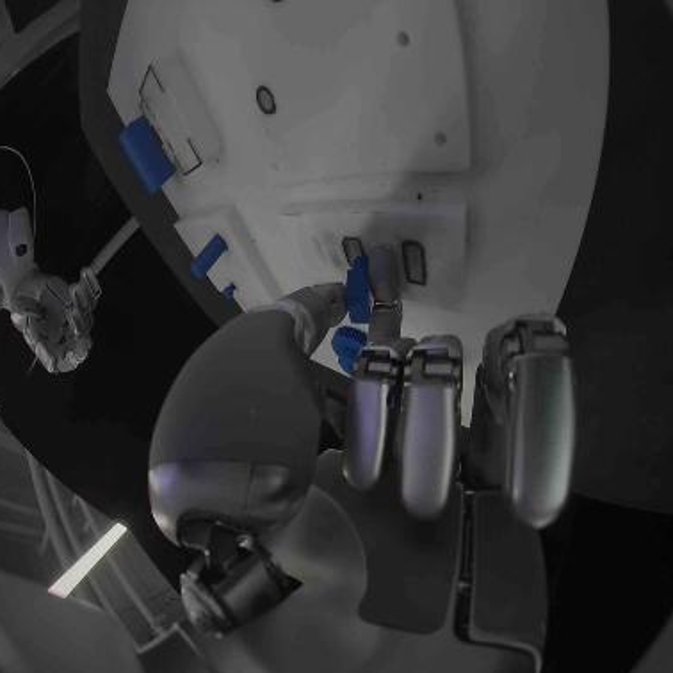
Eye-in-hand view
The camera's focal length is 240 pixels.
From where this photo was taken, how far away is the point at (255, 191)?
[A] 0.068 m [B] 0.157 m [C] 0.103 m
B
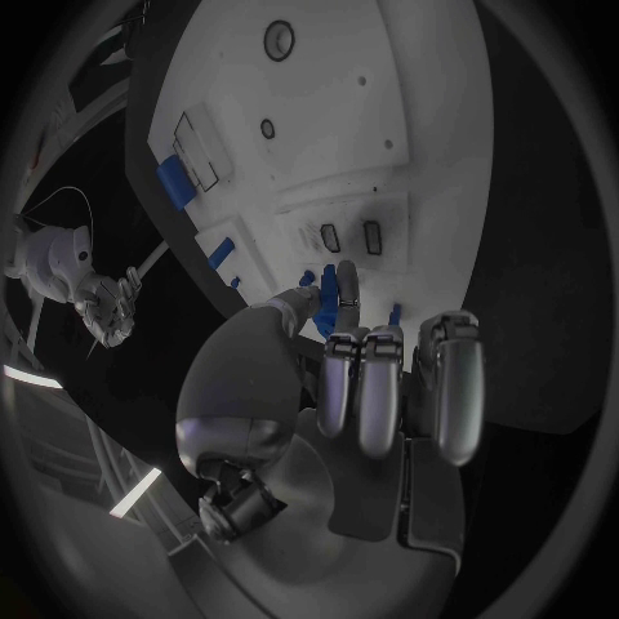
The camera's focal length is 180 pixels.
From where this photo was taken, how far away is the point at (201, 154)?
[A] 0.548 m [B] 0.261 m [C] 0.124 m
C
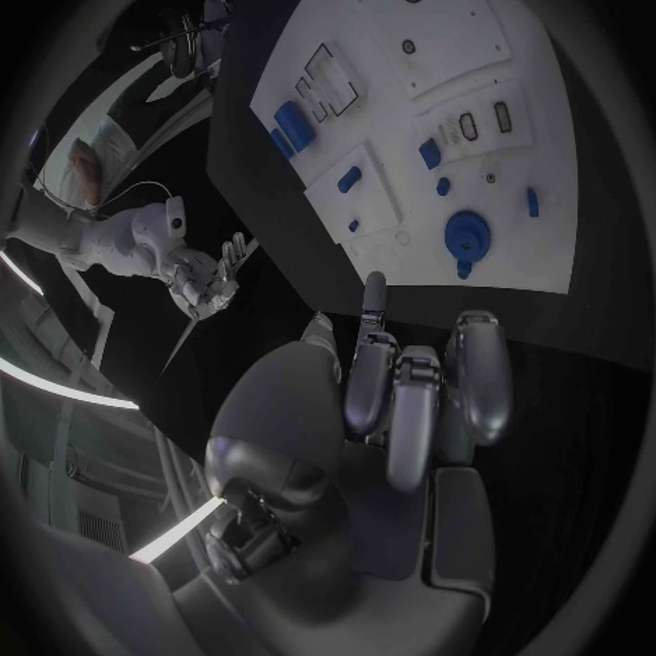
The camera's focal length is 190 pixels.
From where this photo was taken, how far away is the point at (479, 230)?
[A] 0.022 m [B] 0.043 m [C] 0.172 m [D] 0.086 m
C
